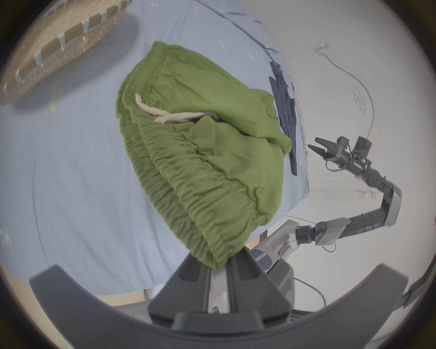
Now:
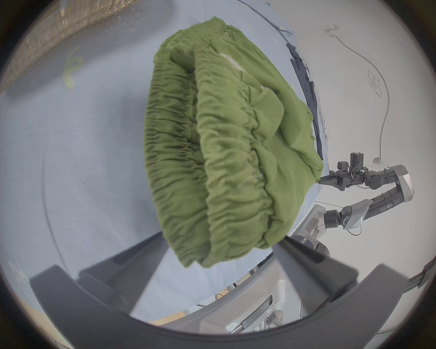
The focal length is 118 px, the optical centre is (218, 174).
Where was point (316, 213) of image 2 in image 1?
[287, 229]
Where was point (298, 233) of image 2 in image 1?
[259, 248]
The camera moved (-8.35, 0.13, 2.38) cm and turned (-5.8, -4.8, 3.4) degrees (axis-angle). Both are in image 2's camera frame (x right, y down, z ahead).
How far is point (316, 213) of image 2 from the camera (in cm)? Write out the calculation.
In image 1: (287, 229)
Lens distortion: too large to triangulate
Depth by eye ≈ 40.5 cm
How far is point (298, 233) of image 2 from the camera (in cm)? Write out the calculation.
In image 1: (259, 248)
Lens distortion: too large to triangulate
Depth by eye ≈ 28.3 cm
